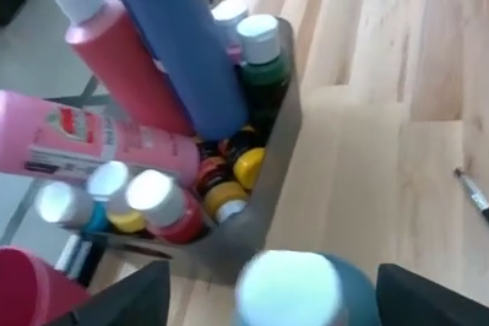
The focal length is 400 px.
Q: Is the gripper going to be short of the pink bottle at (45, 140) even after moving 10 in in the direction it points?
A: No.
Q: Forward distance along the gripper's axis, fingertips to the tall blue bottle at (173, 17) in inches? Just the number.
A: 6.5
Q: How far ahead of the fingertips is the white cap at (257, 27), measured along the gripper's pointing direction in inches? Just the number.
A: 7.6
